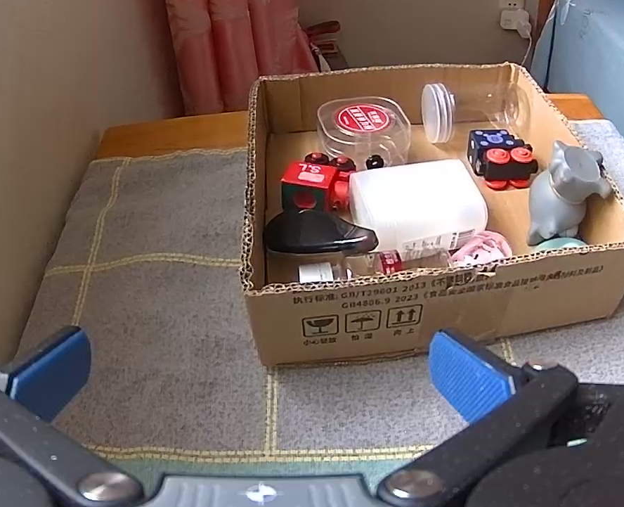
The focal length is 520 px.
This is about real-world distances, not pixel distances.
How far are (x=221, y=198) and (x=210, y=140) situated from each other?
0.097 metres

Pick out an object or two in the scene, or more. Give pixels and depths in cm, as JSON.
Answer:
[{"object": "blue-red block", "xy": [502, 158], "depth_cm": 39.5}, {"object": "open cardboard box", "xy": [443, 309], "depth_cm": 29.6}, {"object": "red lid", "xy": [362, 126], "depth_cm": 41.3}, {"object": "mat", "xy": [154, 242], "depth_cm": 40.1}, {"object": "white bottle", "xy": [418, 204], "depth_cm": 32.7}, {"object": "red cube", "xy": [310, 181], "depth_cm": 37.5}]

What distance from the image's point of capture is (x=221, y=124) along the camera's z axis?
20.55 inches

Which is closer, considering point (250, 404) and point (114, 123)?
point (250, 404)

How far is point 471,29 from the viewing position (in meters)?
1.408

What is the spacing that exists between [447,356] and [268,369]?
21.5 cm

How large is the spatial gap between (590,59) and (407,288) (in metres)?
1.065

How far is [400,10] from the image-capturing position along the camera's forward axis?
1360mm

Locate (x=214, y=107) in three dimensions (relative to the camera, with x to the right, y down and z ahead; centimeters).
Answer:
(-15.6, -23.6, 81.7)

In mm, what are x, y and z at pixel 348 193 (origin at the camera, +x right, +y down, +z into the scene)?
(27, -43, 374)

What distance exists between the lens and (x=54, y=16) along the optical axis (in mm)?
415

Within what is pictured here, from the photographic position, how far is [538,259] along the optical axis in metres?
0.273

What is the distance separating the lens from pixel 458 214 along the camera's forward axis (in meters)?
0.326

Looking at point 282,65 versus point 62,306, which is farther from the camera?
point 282,65

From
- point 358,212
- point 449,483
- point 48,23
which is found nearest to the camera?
point 449,483

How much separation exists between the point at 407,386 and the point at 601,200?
7.38 inches

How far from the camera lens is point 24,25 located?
1.186 ft

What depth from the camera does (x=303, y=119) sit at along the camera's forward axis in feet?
1.548
